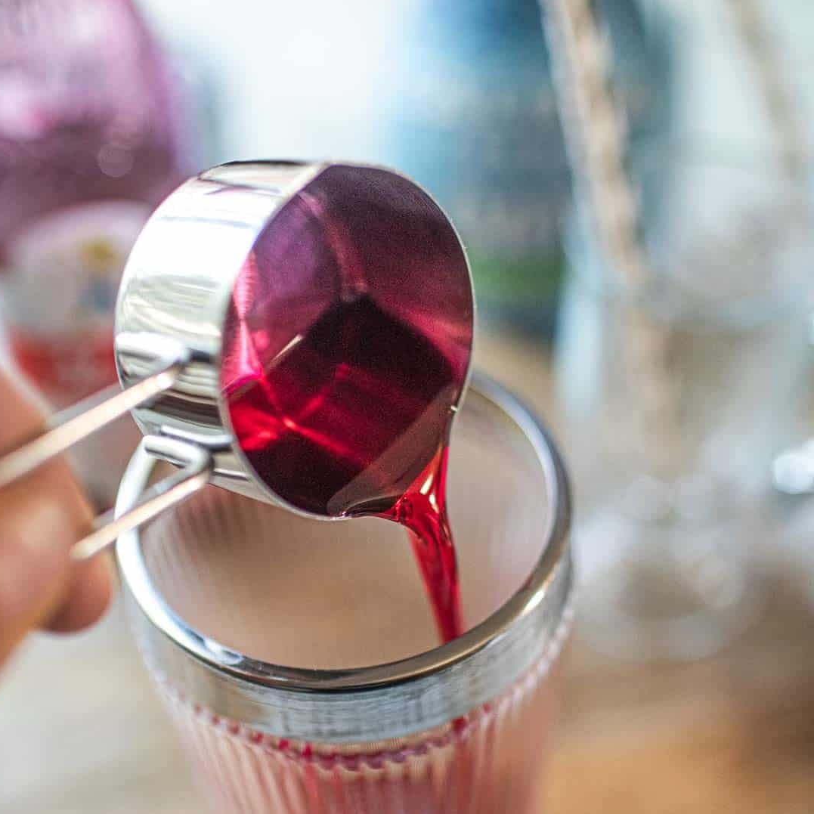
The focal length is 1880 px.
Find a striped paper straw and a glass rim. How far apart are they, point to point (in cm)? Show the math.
Striped paper straw: at (599, 139), depth ≈ 44.9 cm
Glass rim: at (388, 673), depth ≈ 33.2 cm
Offset across the image ≈ 12.9 cm
Depth offset = 44.9 − 33.2 = 11.7 cm
Distance = √(offset across the image² + depth offset²) = √(12.9² + 11.7²) = 17.4 cm
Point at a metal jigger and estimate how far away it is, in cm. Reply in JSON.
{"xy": [236, 309], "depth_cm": 32.6}
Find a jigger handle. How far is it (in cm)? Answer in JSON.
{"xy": [96, 420], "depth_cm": 28.6}
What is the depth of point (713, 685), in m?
0.493
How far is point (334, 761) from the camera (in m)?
0.356
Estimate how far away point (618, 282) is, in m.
0.474
